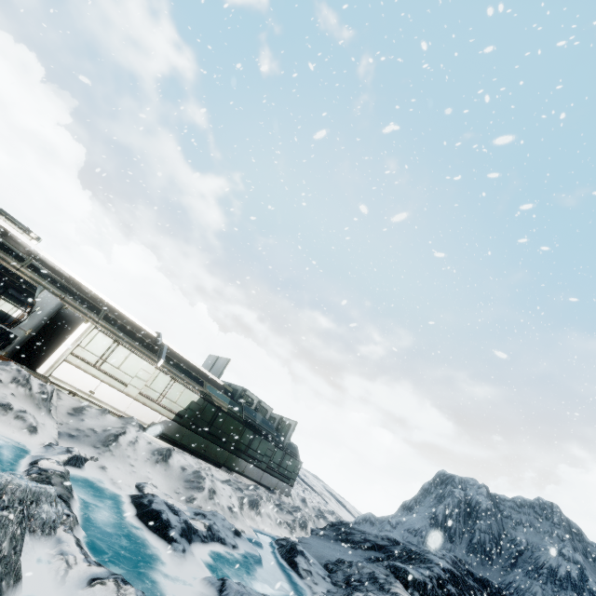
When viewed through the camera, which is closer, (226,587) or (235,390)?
(226,587)

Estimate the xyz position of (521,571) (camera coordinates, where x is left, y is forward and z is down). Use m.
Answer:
(-17.66, 23.59, 21.64)

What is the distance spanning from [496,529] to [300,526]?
23062 millimetres

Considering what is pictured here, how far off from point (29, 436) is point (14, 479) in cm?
471

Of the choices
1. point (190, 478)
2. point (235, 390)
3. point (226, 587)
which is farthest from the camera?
point (235, 390)

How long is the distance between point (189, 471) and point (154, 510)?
5.25 meters

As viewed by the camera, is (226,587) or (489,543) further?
(489,543)

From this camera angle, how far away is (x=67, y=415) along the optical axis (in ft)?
35.8

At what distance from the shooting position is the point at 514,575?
77.0 feet

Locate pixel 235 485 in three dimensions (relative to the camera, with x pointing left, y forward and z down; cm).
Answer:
(312, 1481, 933)

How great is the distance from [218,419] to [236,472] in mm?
3922

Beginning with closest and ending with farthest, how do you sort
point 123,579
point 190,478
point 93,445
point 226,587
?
point 123,579 < point 226,587 < point 93,445 < point 190,478

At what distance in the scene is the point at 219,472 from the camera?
55.5ft

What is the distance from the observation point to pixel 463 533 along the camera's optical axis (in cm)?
2775

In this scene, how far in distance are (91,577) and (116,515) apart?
12.2 ft

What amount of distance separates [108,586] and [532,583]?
31.8 metres

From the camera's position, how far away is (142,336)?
17.3m

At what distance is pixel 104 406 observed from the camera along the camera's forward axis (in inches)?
549

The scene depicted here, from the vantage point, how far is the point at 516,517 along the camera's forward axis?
29234mm

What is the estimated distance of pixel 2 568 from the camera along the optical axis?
327cm

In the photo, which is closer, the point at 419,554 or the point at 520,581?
the point at 419,554

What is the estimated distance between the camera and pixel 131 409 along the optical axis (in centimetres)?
1476

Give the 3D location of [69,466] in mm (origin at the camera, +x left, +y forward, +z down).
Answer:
(6075, 7918, 4466)
